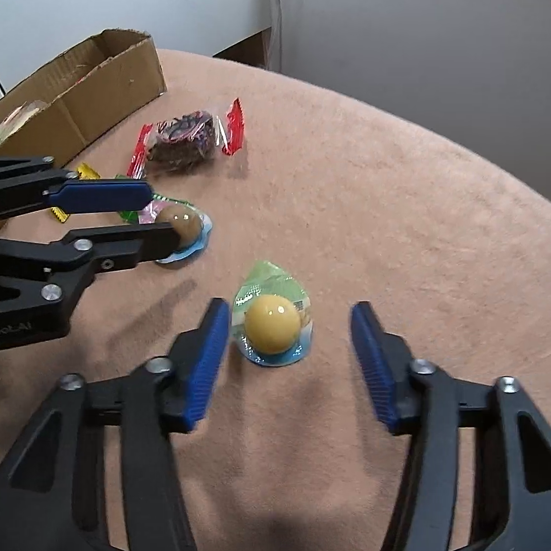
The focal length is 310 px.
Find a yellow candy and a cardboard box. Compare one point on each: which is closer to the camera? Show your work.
Yellow candy: pixel (272, 316), depth ≈ 13.2 cm
Cardboard box: pixel (90, 88), depth ≈ 19.9 cm
Comparison: 13.2 < 19.9
Closer: yellow candy
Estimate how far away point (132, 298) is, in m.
0.155
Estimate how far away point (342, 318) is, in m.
0.145
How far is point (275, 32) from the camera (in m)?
0.684
